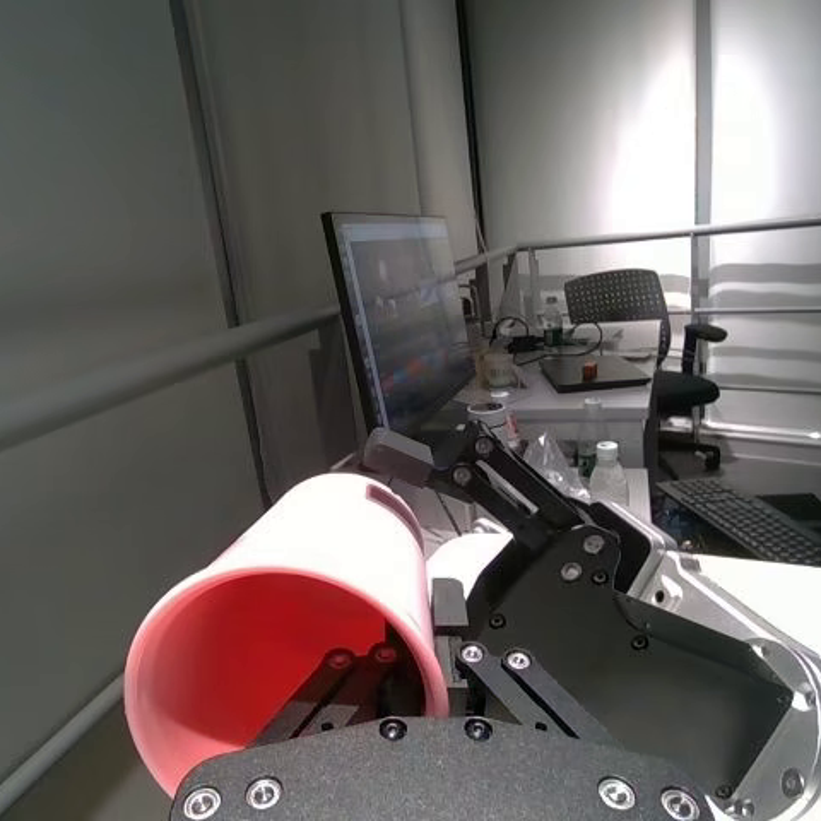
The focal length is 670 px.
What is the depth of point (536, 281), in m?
2.95
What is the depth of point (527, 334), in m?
2.25
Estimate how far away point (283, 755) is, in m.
0.09
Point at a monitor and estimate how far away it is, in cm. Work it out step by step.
Pixel: (390, 260)
Opposite edges: (382, 216), (426, 421)
Span in pixels = sqrt((426 - 382)**2 + (421 - 216)**2) = 210 px
True span ~ 36.6 cm
Depth = focal length * true span / span in pixels = 670 * 36.6 / 210 = 116.8 cm
